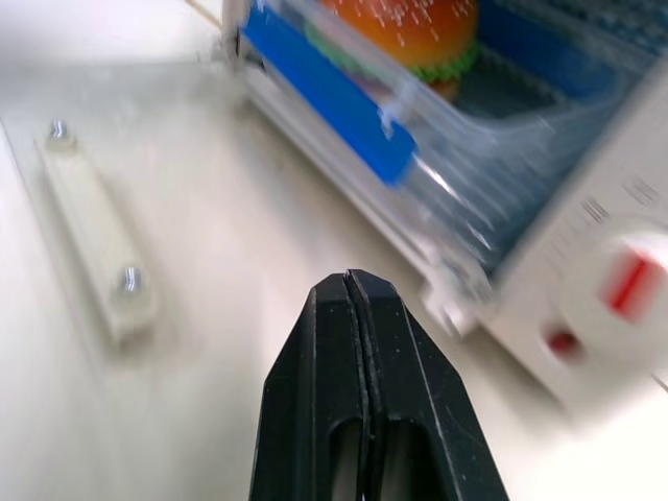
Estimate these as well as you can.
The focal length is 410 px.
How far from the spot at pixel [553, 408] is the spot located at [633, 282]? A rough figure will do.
About 8 cm
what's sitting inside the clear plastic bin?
a toy-looking burger
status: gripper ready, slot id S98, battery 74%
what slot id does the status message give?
slot id S98
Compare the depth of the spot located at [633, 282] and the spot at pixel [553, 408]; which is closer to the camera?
The spot located at [633, 282]
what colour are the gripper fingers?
the gripper fingers are black.
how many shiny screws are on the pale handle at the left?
there are two shiny screws on it.
